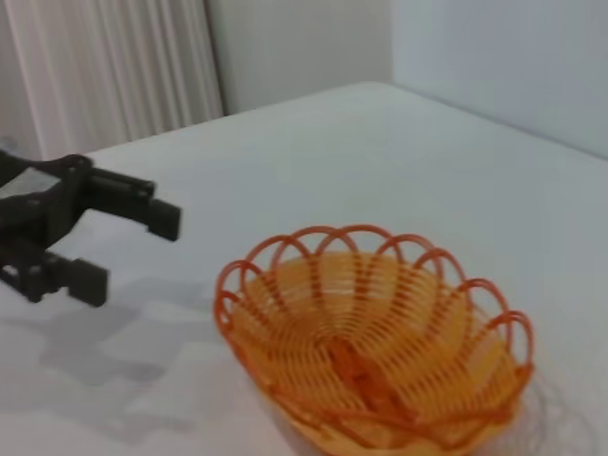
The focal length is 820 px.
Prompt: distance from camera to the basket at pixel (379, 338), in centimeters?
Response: ~41.4 centimeters.

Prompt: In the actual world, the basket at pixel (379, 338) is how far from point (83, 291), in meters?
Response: ~0.146 meters.

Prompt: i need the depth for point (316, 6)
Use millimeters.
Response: ~1239 millimeters.

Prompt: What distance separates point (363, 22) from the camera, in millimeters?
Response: ~1123 millimeters.

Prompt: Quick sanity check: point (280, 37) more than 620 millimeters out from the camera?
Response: Yes.

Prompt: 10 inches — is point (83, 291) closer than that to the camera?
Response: No.

